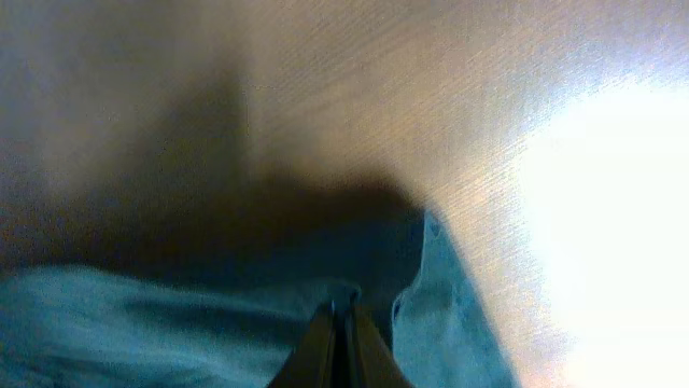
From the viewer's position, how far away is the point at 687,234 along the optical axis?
0.581 feet

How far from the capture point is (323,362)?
0.204 feet

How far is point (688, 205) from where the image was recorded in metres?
0.17

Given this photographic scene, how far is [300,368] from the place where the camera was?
0.197ft

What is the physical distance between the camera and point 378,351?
0.215ft

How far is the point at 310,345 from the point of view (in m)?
0.07
